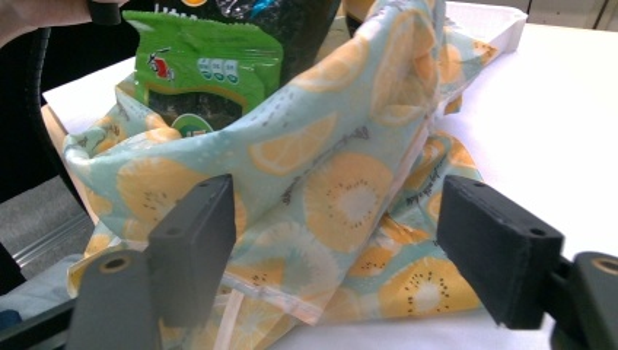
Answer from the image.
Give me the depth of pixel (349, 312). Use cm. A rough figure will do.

16 centimetres.

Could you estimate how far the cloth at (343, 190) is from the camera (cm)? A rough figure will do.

15 centimetres.

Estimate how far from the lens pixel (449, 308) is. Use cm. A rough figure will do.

15 centimetres.

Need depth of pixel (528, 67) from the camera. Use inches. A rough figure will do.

13 inches.

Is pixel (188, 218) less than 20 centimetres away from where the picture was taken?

Yes.

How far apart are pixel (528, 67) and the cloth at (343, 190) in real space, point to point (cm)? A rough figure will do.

30 centimetres.

